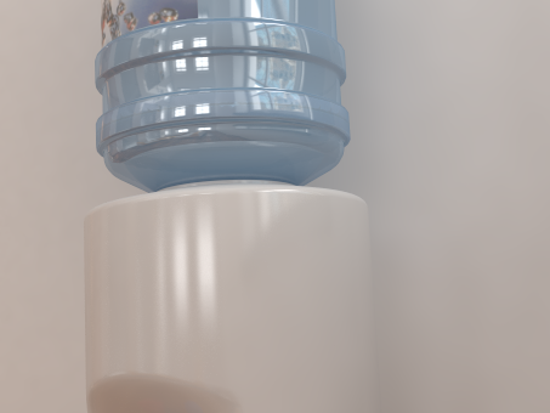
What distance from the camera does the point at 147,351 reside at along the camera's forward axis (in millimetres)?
1381

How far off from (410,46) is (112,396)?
0.79 metres

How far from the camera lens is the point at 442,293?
1.77 meters

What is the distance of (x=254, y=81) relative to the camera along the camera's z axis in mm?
1445

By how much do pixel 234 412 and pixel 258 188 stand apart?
281mm

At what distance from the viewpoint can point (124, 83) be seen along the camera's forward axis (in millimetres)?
1497

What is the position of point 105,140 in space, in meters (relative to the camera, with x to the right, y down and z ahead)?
(-0.24, -0.09, 1.52)

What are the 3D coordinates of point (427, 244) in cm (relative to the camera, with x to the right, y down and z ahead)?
(25, 6, 178)

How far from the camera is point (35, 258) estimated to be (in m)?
1.91

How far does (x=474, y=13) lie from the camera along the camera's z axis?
1821 mm

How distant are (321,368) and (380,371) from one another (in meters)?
0.40

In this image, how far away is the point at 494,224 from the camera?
1.77 meters

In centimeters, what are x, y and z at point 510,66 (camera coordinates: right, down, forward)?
(40, -24, 180)

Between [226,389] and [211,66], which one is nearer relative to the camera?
[226,389]

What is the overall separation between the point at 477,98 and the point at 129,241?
69cm

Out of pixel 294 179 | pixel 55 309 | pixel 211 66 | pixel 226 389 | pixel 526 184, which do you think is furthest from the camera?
pixel 55 309

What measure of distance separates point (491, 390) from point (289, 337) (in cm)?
50

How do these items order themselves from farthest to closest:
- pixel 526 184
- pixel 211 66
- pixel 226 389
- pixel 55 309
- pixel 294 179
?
pixel 55 309, pixel 526 184, pixel 294 179, pixel 211 66, pixel 226 389

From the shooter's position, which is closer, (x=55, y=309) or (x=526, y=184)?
(x=526, y=184)

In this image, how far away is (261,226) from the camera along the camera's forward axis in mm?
1386

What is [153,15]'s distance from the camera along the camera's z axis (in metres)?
1.47

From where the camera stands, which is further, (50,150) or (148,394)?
(50,150)

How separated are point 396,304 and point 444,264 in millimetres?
104
